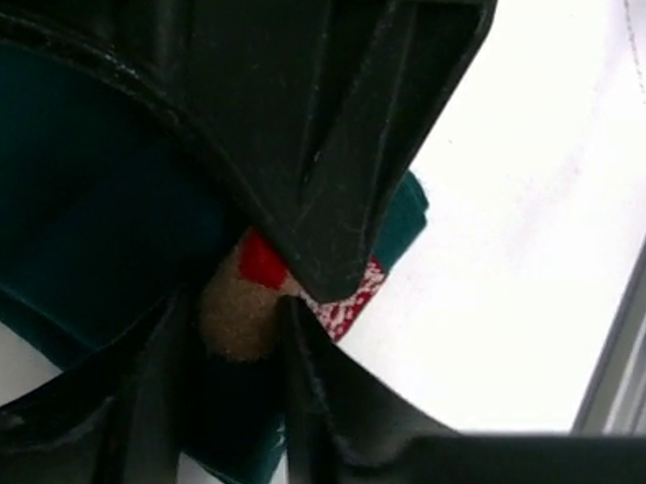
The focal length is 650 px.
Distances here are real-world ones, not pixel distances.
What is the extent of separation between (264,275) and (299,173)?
3.0cm

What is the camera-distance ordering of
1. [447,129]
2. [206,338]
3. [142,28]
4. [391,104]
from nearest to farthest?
1. [142,28]
2. [391,104]
3. [206,338]
4. [447,129]

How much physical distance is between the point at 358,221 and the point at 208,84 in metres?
0.050

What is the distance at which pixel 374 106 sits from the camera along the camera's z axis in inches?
4.91

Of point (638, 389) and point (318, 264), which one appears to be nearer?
point (318, 264)

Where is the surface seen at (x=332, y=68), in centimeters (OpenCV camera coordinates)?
(0.1, -3.1, 11.6)

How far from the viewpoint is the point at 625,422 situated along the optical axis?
0.271 meters

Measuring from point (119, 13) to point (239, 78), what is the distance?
0.023 metres

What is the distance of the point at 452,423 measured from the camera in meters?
0.217

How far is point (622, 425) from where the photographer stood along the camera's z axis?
0.269m

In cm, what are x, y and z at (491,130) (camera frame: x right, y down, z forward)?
(6.1, -4.1, 24.1)

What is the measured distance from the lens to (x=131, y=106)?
152 millimetres

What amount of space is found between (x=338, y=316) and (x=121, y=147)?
0.067 m

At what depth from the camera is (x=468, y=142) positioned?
0.763 ft

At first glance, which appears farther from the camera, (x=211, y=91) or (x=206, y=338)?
(x=206, y=338)

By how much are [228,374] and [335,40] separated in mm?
78

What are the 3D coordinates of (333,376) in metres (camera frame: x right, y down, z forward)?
(0.001, 0.020, 0.096)

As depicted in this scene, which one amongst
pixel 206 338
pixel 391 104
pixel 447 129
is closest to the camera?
pixel 391 104

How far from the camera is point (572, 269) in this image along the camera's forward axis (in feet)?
0.859

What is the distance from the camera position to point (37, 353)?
0.143m

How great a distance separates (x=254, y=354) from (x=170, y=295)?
0.93 inches

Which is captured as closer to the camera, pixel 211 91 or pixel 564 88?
pixel 211 91

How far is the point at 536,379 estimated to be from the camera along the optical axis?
0.244 meters
